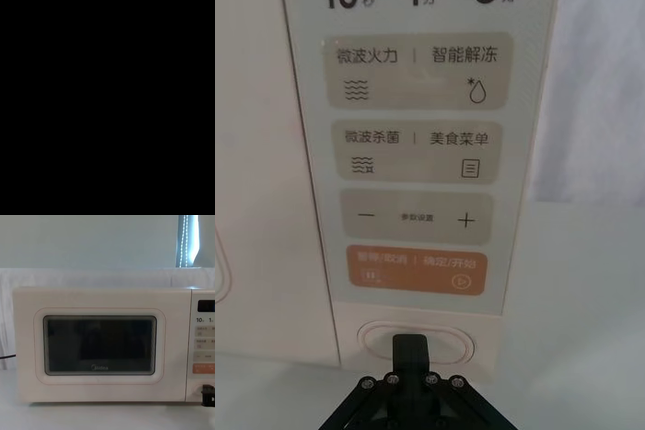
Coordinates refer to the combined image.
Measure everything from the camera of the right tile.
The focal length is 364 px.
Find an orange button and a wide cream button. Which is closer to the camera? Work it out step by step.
Orange button: pixel (415, 268), depth: about 15.3 cm
Wide cream button: pixel (455, 341), depth: about 17.4 cm
Compare the depths: 15.3 < 17.4
Closer to the camera: orange button
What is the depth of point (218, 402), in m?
0.20
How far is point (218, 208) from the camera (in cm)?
15.6
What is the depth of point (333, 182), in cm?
13.8
